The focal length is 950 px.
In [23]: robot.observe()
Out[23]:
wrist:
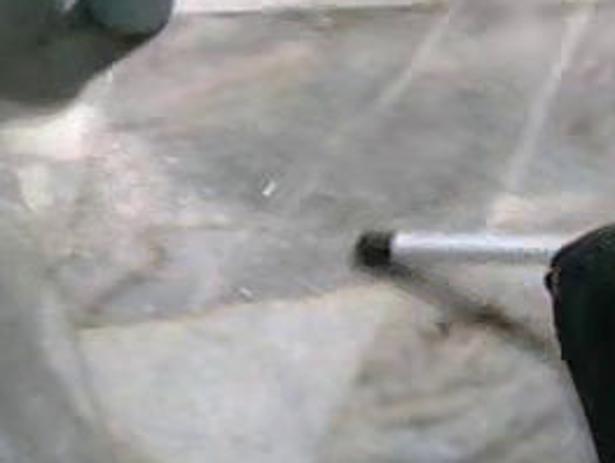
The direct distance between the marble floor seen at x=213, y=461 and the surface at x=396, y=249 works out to 25.5 centimeters.
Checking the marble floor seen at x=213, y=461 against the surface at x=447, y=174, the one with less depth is the marble floor seen at x=213, y=461.
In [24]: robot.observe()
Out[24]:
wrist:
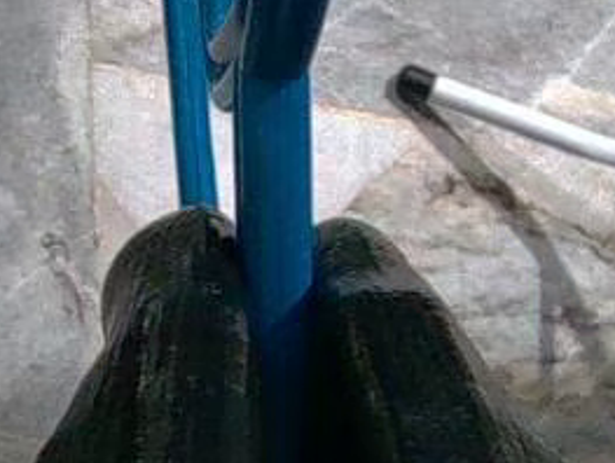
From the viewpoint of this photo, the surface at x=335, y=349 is 7.5 centimeters away.
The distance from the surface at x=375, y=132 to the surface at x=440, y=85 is 6.8 centimeters.
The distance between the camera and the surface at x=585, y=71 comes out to 96.7 centimeters.
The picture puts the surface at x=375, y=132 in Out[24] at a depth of 84.8 centimeters.
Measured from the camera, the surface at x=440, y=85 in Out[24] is 83.9 centimeters away.
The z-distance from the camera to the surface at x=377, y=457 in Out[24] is 6.5 centimeters.
